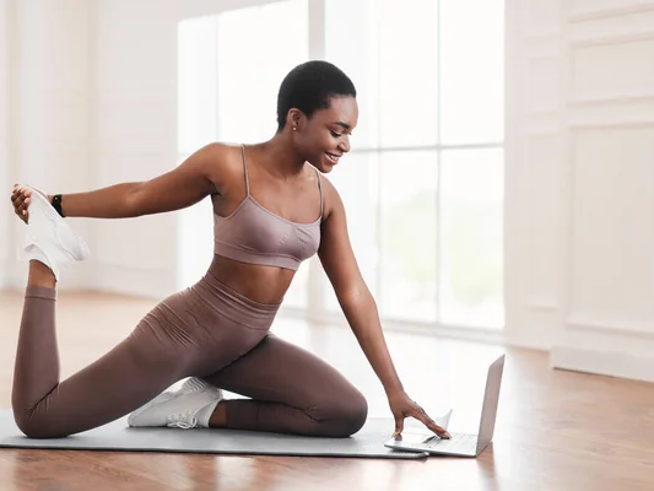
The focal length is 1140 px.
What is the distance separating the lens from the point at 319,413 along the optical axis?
303 centimetres

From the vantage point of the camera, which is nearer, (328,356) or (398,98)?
(328,356)

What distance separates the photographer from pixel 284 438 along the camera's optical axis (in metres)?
3.04

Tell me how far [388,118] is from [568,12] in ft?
5.32

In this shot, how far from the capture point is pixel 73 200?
116 inches

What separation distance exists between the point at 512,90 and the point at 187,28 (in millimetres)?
2680

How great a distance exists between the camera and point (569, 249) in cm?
446

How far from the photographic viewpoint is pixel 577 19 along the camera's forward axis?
440 cm

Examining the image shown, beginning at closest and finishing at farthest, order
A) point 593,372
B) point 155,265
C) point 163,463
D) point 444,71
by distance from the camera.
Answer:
point 163,463
point 593,372
point 444,71
point 155,265

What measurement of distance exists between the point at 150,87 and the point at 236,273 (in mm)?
4781

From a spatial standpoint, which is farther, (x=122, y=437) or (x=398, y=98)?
(x=398, y=98)

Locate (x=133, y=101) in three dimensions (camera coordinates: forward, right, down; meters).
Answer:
(7.66, -1.31, -0.97)

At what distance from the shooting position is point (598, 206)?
4.38 m

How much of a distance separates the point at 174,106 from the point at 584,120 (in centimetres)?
349

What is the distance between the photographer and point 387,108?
19.4ft

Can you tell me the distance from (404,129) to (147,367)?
317 cm

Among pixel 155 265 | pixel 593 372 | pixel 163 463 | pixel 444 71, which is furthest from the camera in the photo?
pixel 155 265

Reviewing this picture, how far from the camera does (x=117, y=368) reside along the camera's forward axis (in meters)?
2.89

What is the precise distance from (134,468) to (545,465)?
101 centimetres

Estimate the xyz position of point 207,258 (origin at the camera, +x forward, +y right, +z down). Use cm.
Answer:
(725, -76, 8)

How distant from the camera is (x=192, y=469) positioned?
2.72m

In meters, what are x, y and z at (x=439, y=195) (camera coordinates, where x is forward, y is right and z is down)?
(5.61, 0.56, -0.25)

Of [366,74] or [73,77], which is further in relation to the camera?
[73,77]
